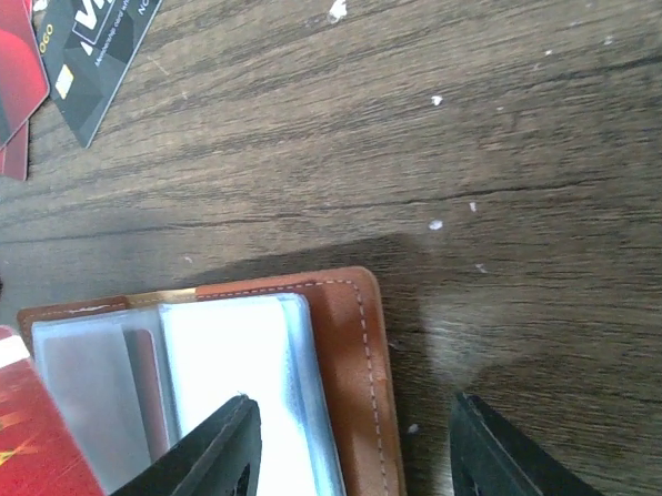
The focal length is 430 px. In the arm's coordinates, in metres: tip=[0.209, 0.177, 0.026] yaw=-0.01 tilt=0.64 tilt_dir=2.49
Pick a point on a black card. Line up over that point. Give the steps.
Black card: pixel (89, 38)
Going straight down, the gripper lands at: (356, 421)
Error right in the image ≈ -0.117 m
Error up in the image ≈ 0.112 m
Image right, in the arm's axes = (cos(yaw), sin(yaw)) = (cos(-0.01), sin(-0.01)) = (1.000, -0.010)
Image up, in the arm's axes = (-sin(yaw), cos(yaw)) = (0.010, 1.000)
Move = error right · image right + error up · image up = -0.117 · (1.000, -0.010) + 0.112 · (0.010, 1.000) = (-0.116, 0.113) m
Goal = tip + move = (0.209, 0.177) + (-0.116, 0.113) = (0.093, 0.290) m
Distance to move = √((-0.116)² + 0.113²) = 0.162 m
Already lined up (within 0.02 m)? 0.162 ≥ 0.02, so no
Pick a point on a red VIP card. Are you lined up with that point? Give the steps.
Red VIP card: pixel (20, 80)
Going straight down, the gripper lands at: (356, 421)
Error right in the image ≈ -0.169 m
Error up in the image ≈ 0.106 m
Image right, in the arm's axes = (cos(yaw), sin(yaw)) = (cos(-0.01), sin(-0.01)) = (1.000, -0.010)
Image up, in the arm's axes = (-sin(yaw), cos(yaw)) = (0.010, 1.000)
Move = error right · image right + error up · image up = -0.169 · (1.000, -0.010) + 0.106 · (0.010, 1.000) = (-0.168, 0.108) m
Goal = tip + move = (0.209, 0.177) + (-0.168, 0.108) = (0.041, 0.285) m
Distance to move = √((-0.168)² + 0.108²) = 0.200 m
Lined up (within 0.02 m)? 0.200 ≥ 0.02, so no
